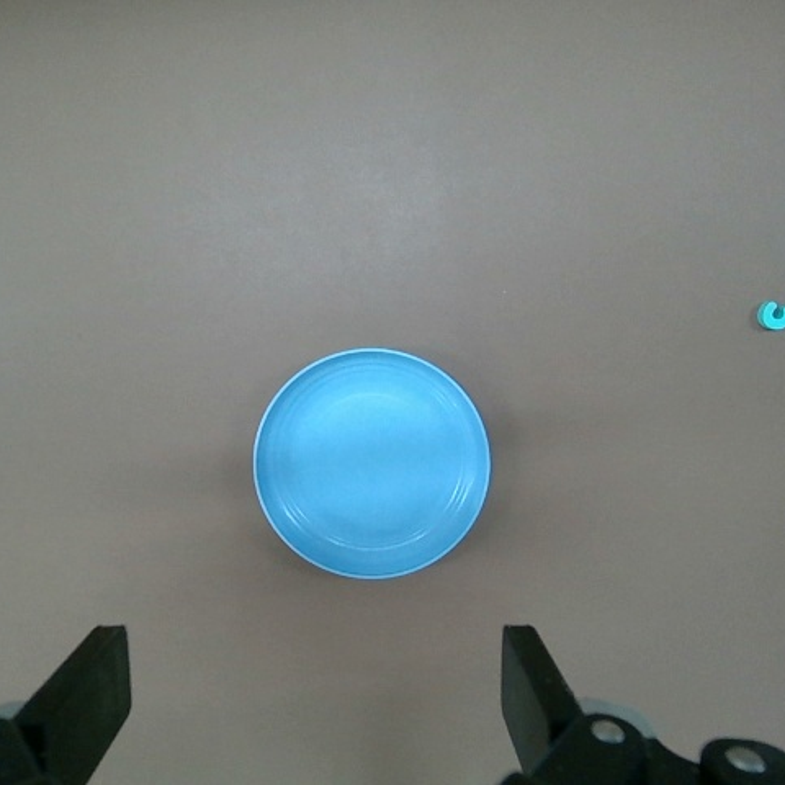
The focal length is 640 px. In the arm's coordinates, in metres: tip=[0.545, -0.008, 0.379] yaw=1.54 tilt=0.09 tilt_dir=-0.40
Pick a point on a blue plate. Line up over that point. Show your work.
Blue plate: pixel (372, 450)
Where the gripper would land: (359, 396)
Gap right in the image ≈ 0.010 m
Gap up in the image ≈ -0.048 m
Image right, in the arm's axes = (cos(yaw), sin(yaw)) = (cos(1.54), sin(1.54)) = (0.031, 1.000)
Image up, in the arm's axes = (-sin(yaw), cos(yaw)) = (-1.000, 0.031)
Move = gap right × image right + gap up × image up = 0.010 × (0.031, 1.000) + (-0.048) × (-1.000, 0.031) = (0.048, 0.009) m
Target = tip + move = (0.545, -0.008) + (0.048, 0.009) = (0.593, 0.001) m
Distance to move = √(0.048² + 0.009²) = 0.049 m
Lined up to begin with (within 0.02 m)? 0.049 ≥ 0.02, so no
